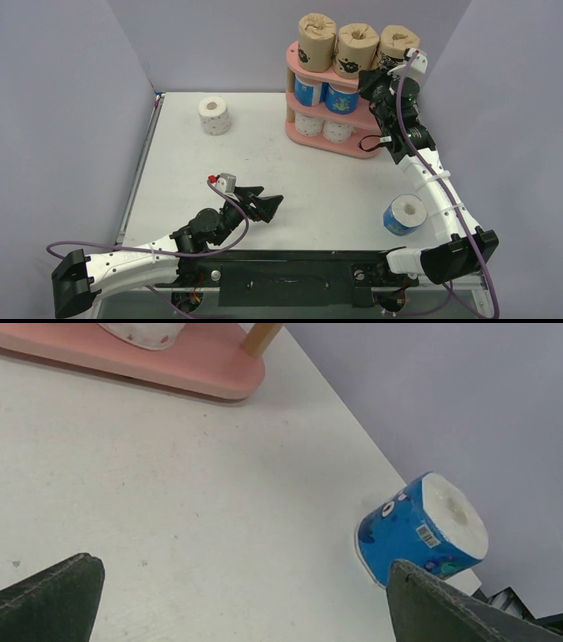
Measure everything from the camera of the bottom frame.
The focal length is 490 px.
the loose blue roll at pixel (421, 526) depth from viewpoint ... 50 cm
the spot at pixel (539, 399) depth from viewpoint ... 68 cm
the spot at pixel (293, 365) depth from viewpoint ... 77 cm
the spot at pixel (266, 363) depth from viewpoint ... 72 cm
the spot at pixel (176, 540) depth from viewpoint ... 41 cm
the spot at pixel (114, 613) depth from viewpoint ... 34 cm
